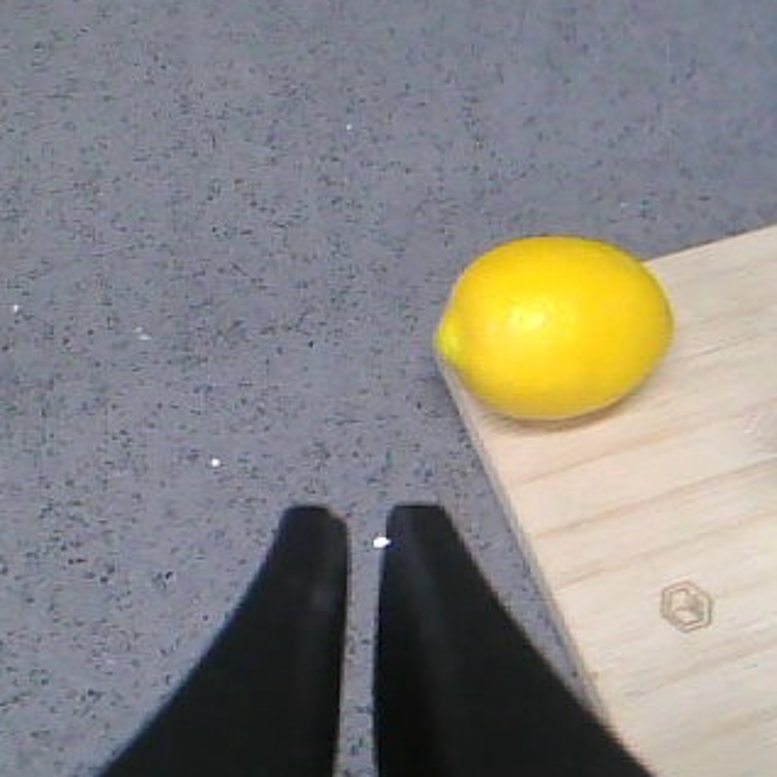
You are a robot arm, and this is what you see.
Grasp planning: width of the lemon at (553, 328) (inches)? about 3.2 inches
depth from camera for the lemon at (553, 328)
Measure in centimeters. about 40.5 centimeters
